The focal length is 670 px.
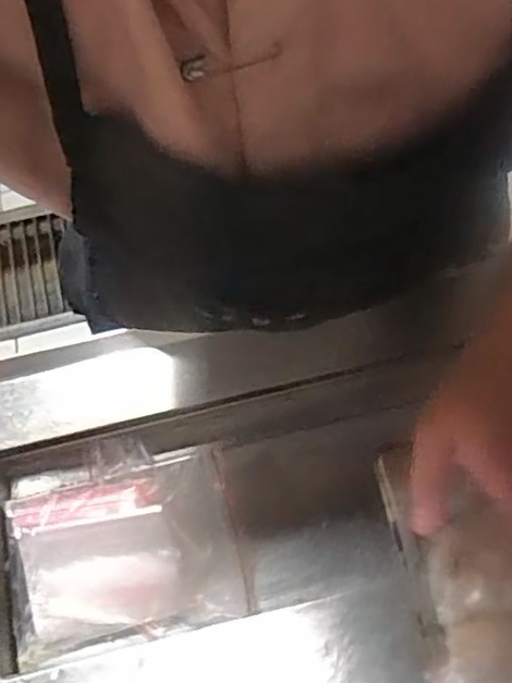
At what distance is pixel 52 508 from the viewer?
0.54 meters

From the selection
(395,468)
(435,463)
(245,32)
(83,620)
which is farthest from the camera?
(83,620)

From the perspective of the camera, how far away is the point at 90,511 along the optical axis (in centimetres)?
53.9

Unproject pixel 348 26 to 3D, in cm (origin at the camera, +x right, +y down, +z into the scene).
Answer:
(3.3, -11.4, 23.6)

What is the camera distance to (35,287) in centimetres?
152.0

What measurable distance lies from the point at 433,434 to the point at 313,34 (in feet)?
0.78

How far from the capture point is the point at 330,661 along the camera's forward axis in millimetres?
500

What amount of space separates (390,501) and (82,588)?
0.24 m

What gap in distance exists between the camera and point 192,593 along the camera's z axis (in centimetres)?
53.4

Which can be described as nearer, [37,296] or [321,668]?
[321,668]

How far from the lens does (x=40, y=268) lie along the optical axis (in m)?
1.53

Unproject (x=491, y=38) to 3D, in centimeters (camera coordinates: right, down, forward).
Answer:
(8.6, -11.0, 23.5)

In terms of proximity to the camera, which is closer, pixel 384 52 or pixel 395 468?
pixel 384 52

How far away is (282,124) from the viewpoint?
0.26 meters

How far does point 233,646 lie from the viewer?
20.75 inches

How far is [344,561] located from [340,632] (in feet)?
0.18

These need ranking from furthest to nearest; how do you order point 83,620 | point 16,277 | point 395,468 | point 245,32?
point 16,277 > point 83,620 > point 395,468 > point 245,32

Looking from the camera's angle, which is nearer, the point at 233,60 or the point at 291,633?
the point at 233,60

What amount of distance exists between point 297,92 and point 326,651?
1.352 ft

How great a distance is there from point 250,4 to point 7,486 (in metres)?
0.50

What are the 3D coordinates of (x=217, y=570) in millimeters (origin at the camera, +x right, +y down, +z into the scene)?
(-30, 179, 535)

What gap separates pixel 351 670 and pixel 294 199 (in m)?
0.34

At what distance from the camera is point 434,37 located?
23.7 cm
